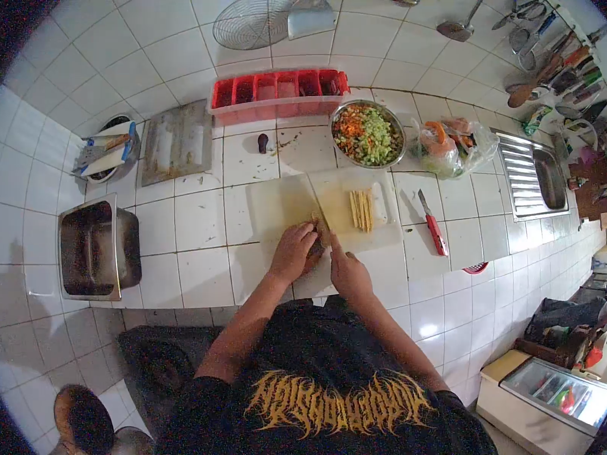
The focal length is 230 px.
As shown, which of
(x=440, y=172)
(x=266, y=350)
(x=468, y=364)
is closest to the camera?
(x=266, y=350)

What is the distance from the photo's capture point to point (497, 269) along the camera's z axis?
145.5 centimetres

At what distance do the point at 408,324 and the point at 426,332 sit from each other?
18.9 centimetres

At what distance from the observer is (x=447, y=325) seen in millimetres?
1429

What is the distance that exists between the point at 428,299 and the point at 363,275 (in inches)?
49.34

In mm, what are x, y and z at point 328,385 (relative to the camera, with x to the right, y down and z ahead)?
(29, 200, 244)

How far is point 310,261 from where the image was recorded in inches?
22.01

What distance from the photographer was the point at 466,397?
4.038ft

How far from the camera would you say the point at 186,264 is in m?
0.568

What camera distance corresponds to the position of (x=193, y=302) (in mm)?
546

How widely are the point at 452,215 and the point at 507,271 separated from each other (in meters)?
1.663

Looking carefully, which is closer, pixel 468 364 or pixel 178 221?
pixel 178 221

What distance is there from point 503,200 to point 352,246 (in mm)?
632

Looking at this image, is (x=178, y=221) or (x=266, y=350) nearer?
(x=266, y=350)

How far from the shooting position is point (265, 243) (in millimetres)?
573

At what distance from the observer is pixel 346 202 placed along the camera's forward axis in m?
0.591

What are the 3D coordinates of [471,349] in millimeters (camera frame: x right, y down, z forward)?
(1410, 1024, 1384)

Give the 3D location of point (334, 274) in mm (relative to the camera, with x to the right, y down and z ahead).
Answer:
(69, 106, 512)

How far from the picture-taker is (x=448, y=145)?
52.2 cm

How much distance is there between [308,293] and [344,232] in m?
0.178

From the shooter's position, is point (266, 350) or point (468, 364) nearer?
point (266, 350)

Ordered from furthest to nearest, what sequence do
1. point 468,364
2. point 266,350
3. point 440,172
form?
1. point 468,364
2. point 440,172
3. point 266,350

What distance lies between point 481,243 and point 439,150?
13.88 inches
